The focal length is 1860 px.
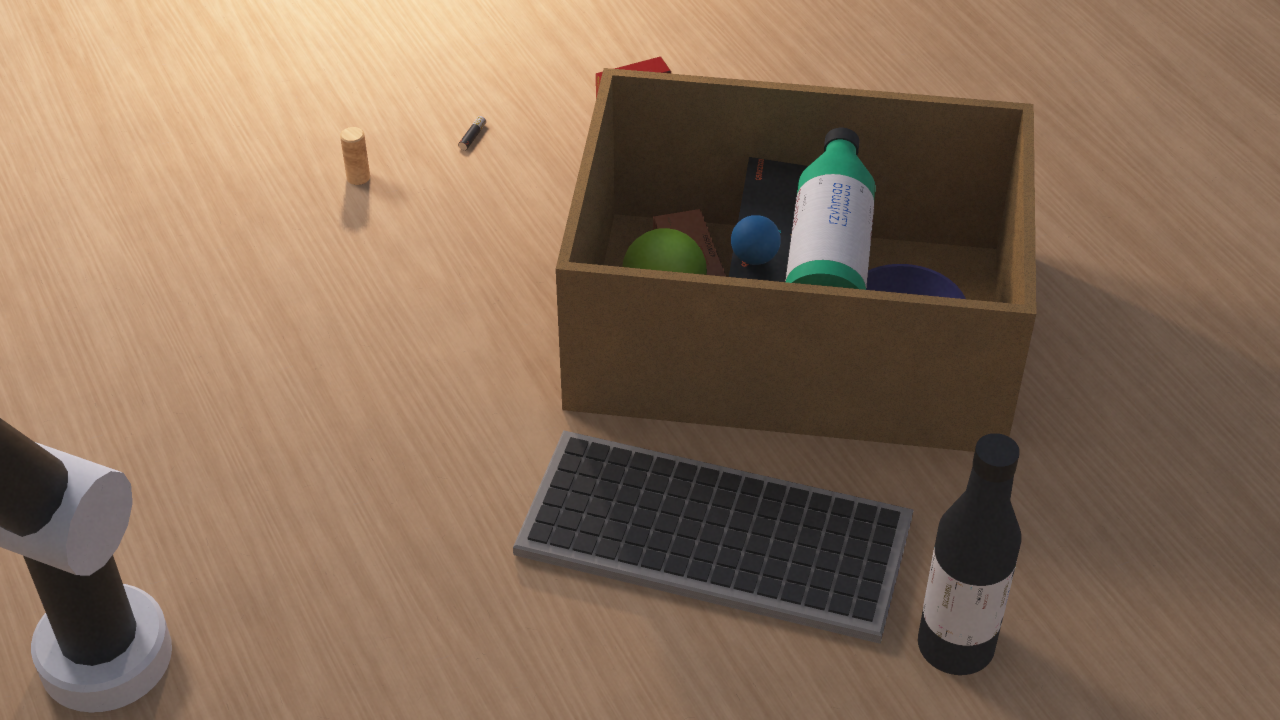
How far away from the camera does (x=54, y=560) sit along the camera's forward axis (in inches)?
49.95

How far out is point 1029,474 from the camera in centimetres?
156.2

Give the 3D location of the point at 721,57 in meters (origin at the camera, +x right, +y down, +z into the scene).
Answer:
(0.085, -0.316, 1.949)

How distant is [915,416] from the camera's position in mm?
1557

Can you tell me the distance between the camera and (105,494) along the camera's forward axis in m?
1.28

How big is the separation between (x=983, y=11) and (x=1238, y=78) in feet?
0.90

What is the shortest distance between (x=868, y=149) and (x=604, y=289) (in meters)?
0.33

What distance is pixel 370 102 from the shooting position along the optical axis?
1899 mm

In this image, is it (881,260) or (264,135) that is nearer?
(881,260)

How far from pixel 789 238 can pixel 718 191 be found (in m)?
0.15

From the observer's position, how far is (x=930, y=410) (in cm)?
154.9

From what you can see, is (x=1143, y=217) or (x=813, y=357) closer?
(x=813, y=357)

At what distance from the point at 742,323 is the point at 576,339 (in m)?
0.14

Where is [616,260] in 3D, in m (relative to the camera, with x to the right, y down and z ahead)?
(-0.022, -0.093, 1.735)

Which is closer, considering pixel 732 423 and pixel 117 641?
pixel 117 641

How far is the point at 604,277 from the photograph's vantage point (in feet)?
4.88

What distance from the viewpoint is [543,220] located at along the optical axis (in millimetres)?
1778
